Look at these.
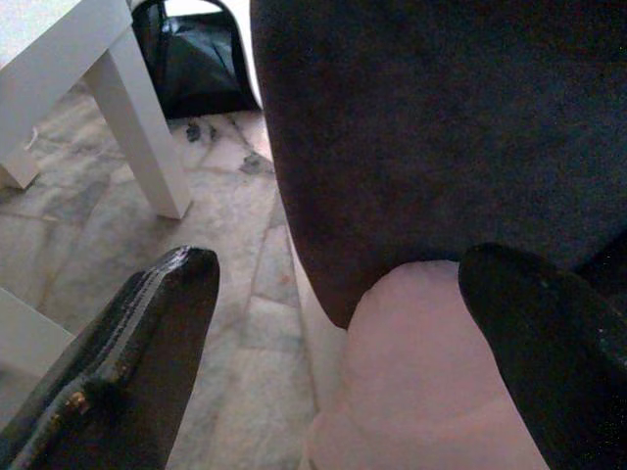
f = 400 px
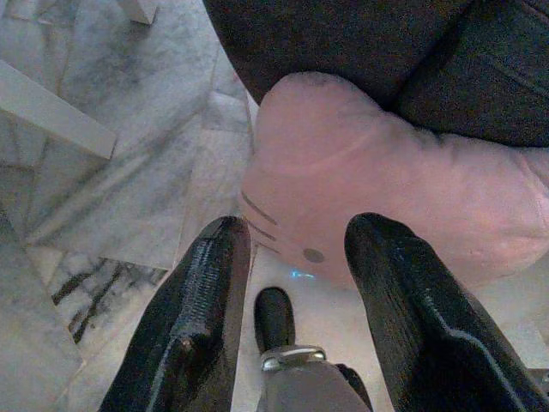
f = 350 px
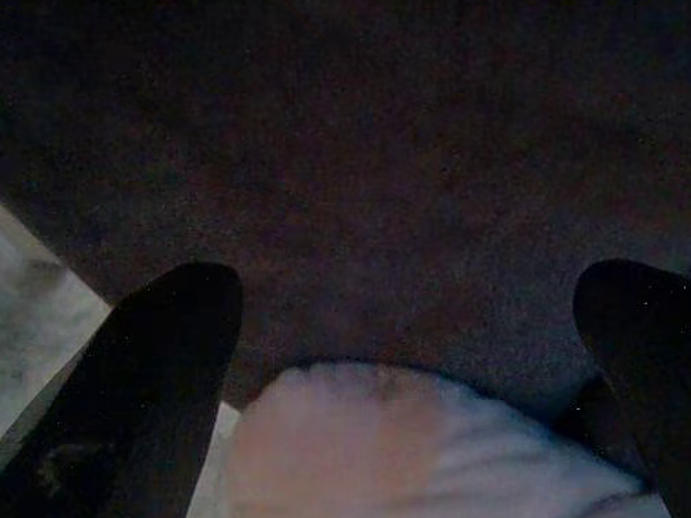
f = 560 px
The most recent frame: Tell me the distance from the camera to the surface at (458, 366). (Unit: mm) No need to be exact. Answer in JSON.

{"value_mm": 205}

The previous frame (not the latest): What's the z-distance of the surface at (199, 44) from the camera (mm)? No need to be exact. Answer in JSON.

{"value_mm": 727}

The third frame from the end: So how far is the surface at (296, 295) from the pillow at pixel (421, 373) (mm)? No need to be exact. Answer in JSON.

{"value_mm": 380}

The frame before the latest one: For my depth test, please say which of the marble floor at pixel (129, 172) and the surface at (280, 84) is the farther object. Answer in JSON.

{"value": "marble floor at pixel (129, 172)"}

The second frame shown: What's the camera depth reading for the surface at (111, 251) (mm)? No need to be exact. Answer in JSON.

{"value_mm": 665}

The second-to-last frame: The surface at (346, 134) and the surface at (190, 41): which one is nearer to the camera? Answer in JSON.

{"value": "surface at (346, 134)"}

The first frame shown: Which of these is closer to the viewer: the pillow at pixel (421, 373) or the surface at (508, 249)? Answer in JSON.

{"value": "surface at (508, 249)"}

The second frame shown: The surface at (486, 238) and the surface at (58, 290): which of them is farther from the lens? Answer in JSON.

{"value": "surface at (58, 290)"}

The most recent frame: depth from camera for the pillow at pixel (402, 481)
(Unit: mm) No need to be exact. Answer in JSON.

{"value_mm": 194}

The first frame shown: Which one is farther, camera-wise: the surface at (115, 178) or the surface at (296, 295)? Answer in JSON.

{"value": "surface at (115, 178)"}

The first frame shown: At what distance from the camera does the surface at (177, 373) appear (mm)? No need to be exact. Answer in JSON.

{"value_mm": 74}

